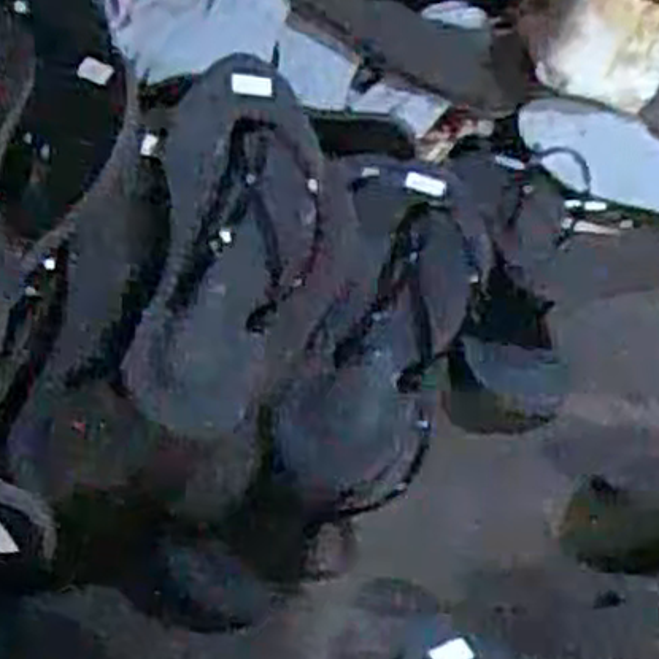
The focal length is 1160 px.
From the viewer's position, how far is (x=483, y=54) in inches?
40.71

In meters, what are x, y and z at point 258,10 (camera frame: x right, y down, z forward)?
(-0.068, -0.303, 1.093)

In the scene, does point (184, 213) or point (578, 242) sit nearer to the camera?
point (184, 213)

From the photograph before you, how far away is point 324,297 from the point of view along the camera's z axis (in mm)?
685

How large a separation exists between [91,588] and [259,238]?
0.735 ft

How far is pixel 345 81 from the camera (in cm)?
107.0

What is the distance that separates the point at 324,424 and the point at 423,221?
0.155 meters

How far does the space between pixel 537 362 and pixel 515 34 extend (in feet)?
1.198

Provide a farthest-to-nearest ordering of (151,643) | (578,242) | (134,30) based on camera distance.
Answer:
(134,30)
(578,242)
(151,643)

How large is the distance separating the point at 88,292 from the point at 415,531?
23.8cm

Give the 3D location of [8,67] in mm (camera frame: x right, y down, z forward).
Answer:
(-197, -161, 704)

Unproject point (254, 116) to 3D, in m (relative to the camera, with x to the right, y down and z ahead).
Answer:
(-0.046, -0.130, 0.706)

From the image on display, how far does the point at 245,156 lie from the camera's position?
701mm

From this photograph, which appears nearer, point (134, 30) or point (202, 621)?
point (202, 621)

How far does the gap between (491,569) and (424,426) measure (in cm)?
8.9

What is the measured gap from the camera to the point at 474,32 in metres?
1.048

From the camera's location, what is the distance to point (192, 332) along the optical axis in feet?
2.220

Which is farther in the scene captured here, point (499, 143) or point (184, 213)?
point (499, 143)

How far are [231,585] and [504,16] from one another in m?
0.618

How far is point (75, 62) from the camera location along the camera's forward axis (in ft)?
2.353

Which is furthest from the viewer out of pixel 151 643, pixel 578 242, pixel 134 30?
pixel 134 30

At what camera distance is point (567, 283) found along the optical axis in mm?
823

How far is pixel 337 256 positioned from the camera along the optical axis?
0.704 m
